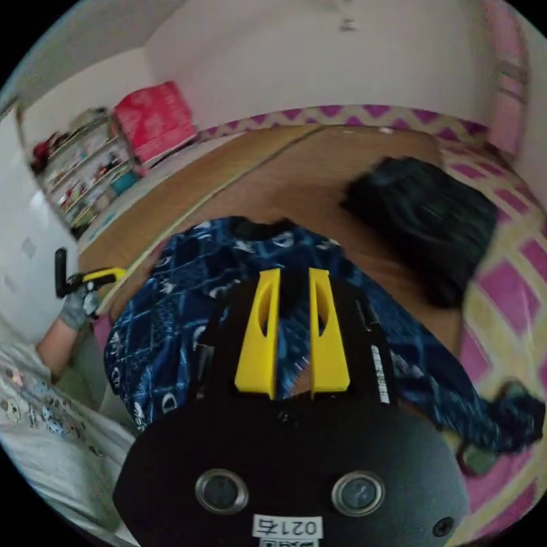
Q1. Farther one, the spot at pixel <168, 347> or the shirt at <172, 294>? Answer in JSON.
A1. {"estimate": "shirt at <172, 294>"}

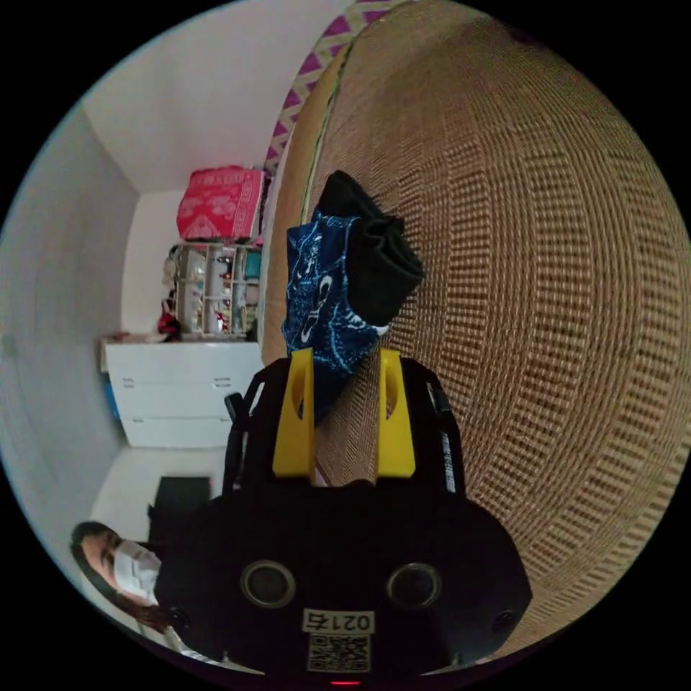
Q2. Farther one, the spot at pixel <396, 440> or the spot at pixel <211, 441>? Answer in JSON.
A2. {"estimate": "spot at pixel <211, 441>"}

